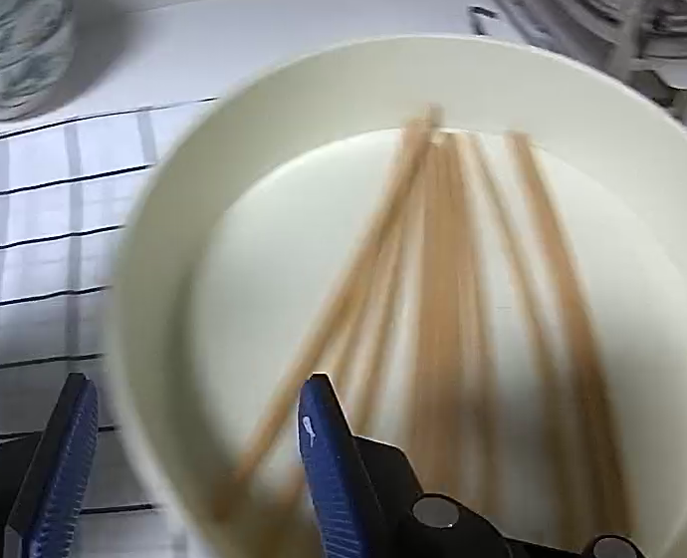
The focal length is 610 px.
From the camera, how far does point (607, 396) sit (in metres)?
0.26

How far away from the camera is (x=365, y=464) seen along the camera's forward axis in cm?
9.4

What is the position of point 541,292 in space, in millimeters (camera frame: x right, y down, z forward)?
(96, 7, 284)

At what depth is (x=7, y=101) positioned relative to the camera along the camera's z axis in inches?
13.61

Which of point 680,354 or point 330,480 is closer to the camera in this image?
point 330,480

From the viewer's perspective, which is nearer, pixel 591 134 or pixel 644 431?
pixel 644 431

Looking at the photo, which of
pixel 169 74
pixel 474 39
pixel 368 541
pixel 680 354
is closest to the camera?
pixel 368 541

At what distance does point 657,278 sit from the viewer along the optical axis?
29.1cm

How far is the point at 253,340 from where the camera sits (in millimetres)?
265

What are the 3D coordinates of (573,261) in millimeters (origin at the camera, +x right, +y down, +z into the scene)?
(118, -8, 295)

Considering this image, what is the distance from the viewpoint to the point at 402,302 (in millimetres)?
278

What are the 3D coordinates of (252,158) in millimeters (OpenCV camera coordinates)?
(-45, -60, 299)

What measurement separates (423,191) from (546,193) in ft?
0.22

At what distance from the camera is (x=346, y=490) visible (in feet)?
0.28

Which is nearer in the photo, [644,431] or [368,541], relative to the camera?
[368,541]

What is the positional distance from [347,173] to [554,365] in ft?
0.47

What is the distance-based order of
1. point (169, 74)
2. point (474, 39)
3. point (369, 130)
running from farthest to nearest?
point (169, 74), point (369, 130), point (474, 39)

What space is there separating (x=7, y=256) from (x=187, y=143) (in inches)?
5.55

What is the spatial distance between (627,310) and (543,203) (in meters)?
0.07

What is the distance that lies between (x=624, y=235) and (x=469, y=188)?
0.297 feet

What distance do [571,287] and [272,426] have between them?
0.16 meters

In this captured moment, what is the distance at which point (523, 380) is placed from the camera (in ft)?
0.85

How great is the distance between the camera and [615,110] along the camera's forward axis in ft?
0.97
